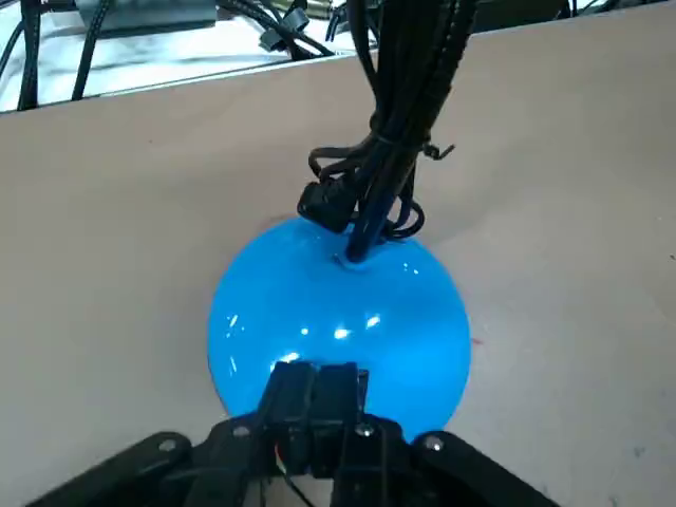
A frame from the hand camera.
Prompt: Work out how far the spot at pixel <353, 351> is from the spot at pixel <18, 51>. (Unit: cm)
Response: 30 centimetres

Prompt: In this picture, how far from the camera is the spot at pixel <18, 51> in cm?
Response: 27 centimetres

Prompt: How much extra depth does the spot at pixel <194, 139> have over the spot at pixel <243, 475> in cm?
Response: 18 centimetres

